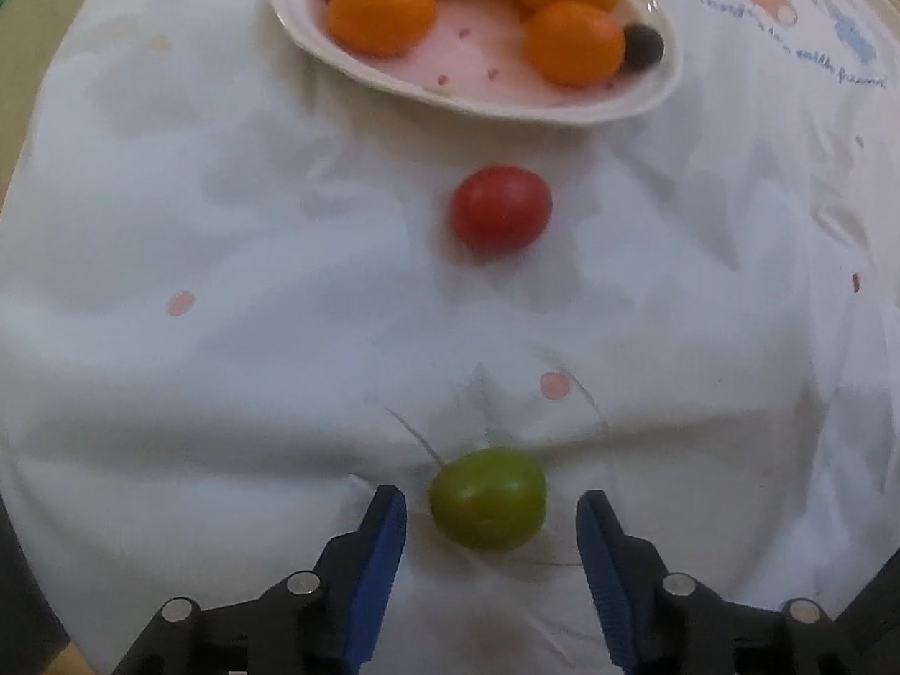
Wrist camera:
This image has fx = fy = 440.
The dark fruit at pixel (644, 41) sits 14.9 centimeters from the camera.
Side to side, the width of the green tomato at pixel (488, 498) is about 3.2 centimeters.
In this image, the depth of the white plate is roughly 15.9 centimeters.
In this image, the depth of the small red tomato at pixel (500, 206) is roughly 13.5 centimeters.
